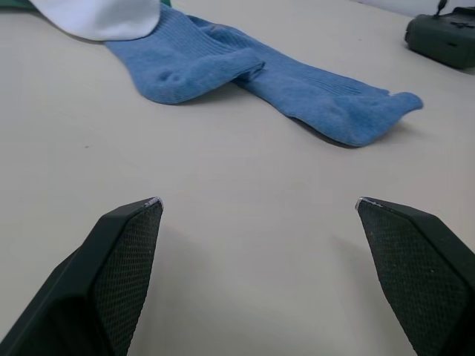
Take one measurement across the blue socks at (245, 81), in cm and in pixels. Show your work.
Physical span: about 22.1 cm
Edge pixels: (121, 41), (391, 128)
Span in the image = sqrt((391 - 121)^2 + (128 - 41)^2) = 284 px
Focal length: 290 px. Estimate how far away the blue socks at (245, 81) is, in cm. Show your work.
Distance = focal length * physical span / span in the image = 290 * 22.1 / 284 = 22.6 cm
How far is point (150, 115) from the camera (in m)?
0.18
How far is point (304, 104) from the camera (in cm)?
20.2
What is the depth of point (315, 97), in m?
0.21
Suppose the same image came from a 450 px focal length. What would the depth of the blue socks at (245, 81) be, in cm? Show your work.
Distance = focal length * physical span / span in the image = 450 * 22.1 / 284 = 35.0 cm
